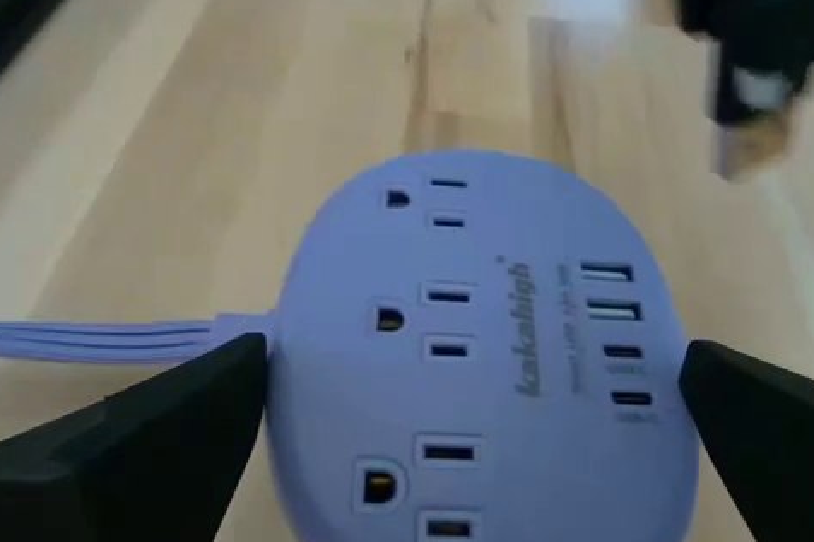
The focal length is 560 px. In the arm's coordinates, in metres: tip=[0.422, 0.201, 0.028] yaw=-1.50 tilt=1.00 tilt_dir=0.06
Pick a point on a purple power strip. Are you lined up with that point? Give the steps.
Purple power strip: at (467, 356)
Going straight down, the gripper lands at: (481, 366)
Gap right in the image ≈ -0.003 m
Gap up in the image ≈ 0.002 m
Image right, in the arm's axes = (cos(yaw), sin(yaw)) = (cos(-1.50), sin(-1.50)) = (0.071, -0.997)
Image up, in the arm's axes = (-sin(yaw), cos(yaw)) = (0.997, 0.071)
Move = gap right · image right + gap up · image up = -0.003 · (0.071, -0.997) + 0.002 · (0.997, 0.071) = (0.002, 0.003) m
Goal = tip + move = (0.422, 0.201) + (0.002, 0.003) = (0.424, 0.204) m
Length of the move = √(0.002² + 0.003²) = 0.004 m
Lined up (within 0.02 m)? 0.004 < 0.02, so yes
